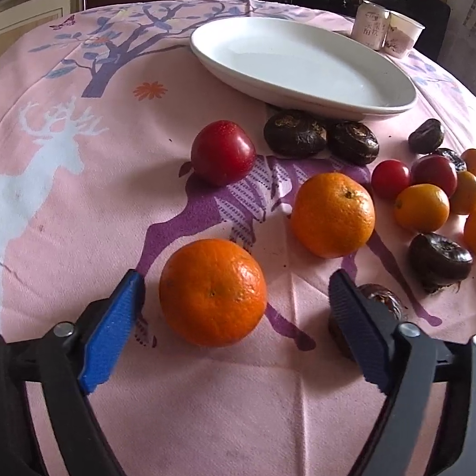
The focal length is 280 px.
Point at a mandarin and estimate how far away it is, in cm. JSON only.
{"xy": [213, 292], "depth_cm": 9.8}
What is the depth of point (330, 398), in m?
0.10
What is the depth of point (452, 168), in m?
0.17
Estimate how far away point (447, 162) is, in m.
0.17
